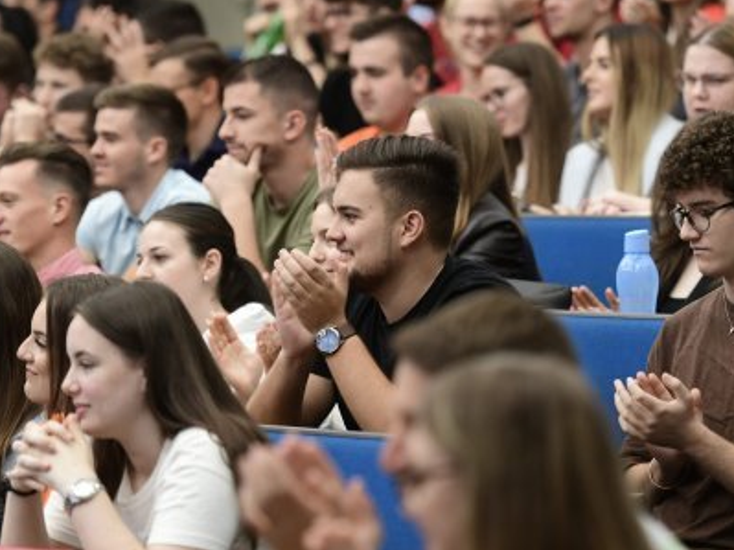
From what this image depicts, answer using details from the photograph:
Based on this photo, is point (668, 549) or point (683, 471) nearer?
point (668, 549)

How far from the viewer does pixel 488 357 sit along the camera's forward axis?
375 cm

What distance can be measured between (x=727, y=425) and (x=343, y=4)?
7.87 metres

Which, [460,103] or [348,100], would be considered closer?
[460,103]

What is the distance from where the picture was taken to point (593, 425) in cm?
359

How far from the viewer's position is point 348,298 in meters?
7.79

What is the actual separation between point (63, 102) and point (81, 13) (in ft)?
14.7

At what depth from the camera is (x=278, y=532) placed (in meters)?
4.00

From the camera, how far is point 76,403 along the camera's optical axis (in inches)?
237

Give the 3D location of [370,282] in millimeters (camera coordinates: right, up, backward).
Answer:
(8, -16, -7443)

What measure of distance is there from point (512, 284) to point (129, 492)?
187 centimetres

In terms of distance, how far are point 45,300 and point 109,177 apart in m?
4.01

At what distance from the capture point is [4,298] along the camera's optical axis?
7.78 metres

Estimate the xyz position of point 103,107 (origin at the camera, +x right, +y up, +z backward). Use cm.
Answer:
(-88, 56, -1126)

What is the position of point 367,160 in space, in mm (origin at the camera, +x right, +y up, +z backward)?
(0, 257, -7597)

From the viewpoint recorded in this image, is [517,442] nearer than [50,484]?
Yes

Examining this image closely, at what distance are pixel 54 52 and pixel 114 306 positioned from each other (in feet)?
25.1

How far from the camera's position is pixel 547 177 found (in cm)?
1133

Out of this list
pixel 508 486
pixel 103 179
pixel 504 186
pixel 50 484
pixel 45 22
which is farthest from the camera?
pixel 45 22

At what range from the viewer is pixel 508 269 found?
877 centimetres

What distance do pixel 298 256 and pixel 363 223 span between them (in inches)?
11.2

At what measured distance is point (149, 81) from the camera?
42.1 ft

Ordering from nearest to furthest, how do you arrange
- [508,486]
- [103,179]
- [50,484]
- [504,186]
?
[508,486] → [50,484] → [504,186] → [103,179]
